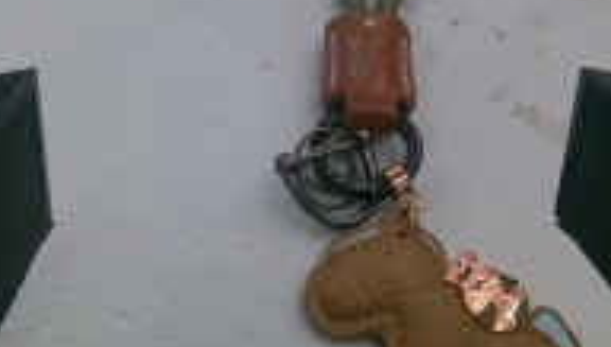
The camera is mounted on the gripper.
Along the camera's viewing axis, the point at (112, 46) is eight inches out.
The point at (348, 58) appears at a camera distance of seven inches.
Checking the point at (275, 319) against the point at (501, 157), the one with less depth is the point at (275, 319).
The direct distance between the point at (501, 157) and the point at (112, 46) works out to four inches.
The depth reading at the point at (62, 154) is seven inches.
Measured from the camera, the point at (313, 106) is seven inches away.
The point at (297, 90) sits eight inches from the camera.
